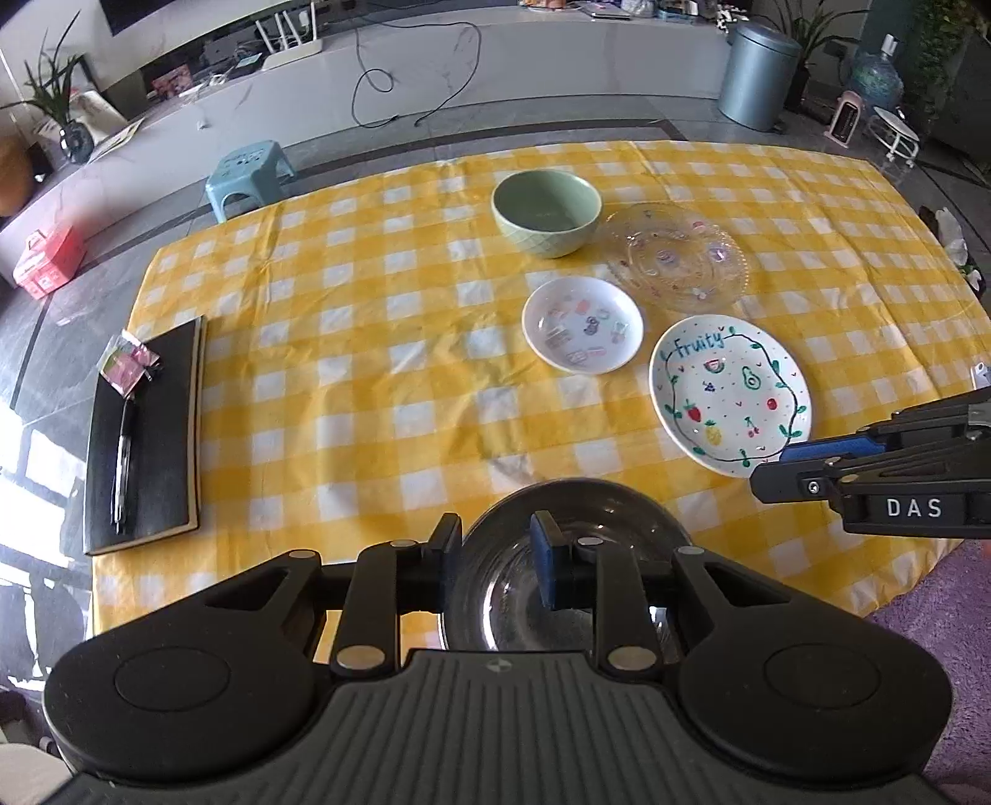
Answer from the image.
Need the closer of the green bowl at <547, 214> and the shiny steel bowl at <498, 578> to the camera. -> Should be the shiny steel bowl.
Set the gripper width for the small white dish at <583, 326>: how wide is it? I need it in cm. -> 10.0 cm
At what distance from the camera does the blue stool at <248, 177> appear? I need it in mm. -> I'd estimate 956 mm.
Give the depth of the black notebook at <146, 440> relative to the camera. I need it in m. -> Looks like 0.318 m.
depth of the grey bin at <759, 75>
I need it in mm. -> Around 1068 mm.
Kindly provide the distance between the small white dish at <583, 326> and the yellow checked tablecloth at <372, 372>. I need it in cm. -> I get 17.6 cm.
